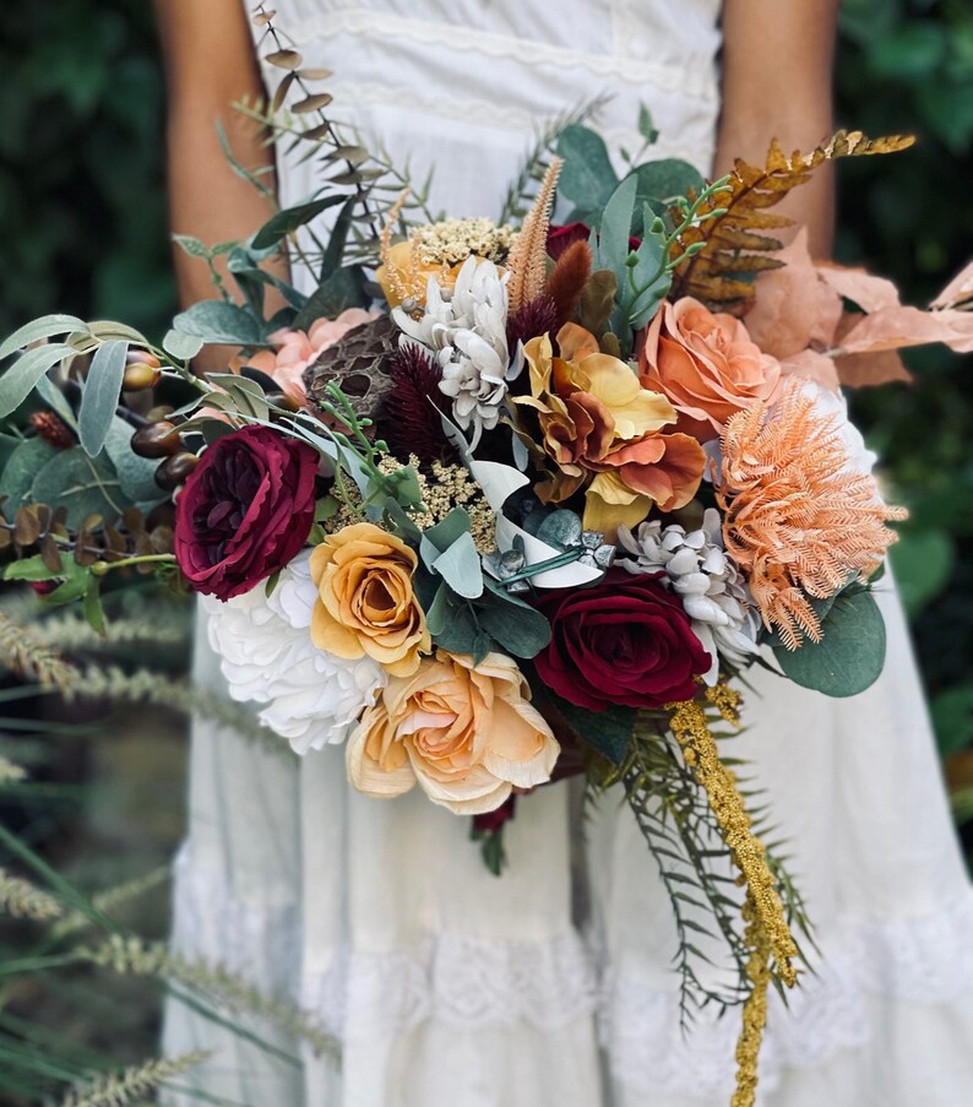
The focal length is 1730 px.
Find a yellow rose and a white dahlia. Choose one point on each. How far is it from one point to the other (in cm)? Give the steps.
Yellow rose: pixel (452, 736), depth: about 92.4 cm
White dahlia: pixel (288, 662), depth: about 94.0 cm
Offset across the image: about 9.8 cm
Depth offset = 94.0 - 92.4 = 1.6 cm
Distance = sqrt(offset across the image^2 + depth offset^2) = sqrt(9.8^2 + 1.6^2) = 9.9 cm
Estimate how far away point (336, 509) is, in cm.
94.5
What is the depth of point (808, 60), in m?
1.13
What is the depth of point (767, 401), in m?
0.93
